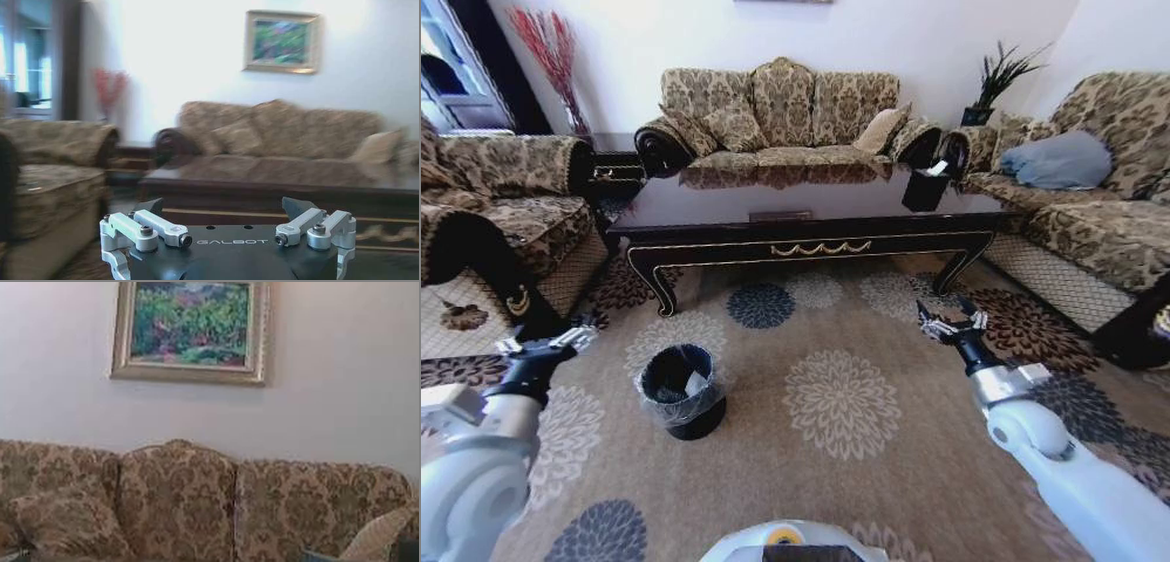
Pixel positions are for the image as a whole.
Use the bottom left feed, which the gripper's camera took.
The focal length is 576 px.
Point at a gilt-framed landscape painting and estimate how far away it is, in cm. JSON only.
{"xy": [192, 319], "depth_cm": 305.2}
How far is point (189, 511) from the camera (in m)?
2.556
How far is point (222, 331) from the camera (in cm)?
302.8
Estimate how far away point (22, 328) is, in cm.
312.3
